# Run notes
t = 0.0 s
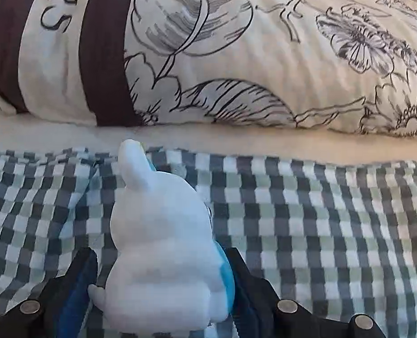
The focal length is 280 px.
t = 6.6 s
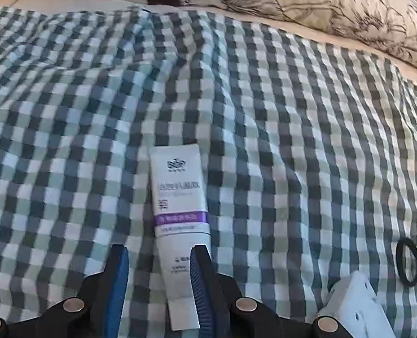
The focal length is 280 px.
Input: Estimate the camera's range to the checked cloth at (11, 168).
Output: approx. 14.8 centimetres
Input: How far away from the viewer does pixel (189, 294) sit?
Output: approx. 13.5 centimetres
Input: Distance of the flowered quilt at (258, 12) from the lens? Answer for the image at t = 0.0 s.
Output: approx. 17.8 centimetres
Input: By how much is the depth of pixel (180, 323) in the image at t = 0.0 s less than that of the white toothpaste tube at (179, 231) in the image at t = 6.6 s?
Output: 7.0 centimetres
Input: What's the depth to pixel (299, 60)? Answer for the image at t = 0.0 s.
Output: approx. 16.9 centimetres
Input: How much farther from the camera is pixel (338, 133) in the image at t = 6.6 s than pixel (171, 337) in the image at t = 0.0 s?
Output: 9.4 centimetres
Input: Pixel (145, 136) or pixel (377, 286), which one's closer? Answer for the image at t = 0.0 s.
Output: pixel (377, 286)
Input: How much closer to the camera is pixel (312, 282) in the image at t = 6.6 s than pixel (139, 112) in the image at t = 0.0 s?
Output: 3.9 centimetres
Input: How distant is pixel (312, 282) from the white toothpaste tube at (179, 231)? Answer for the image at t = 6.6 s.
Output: approx. 8.9 centimetres
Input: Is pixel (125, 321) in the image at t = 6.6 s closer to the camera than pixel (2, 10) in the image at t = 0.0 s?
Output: yes
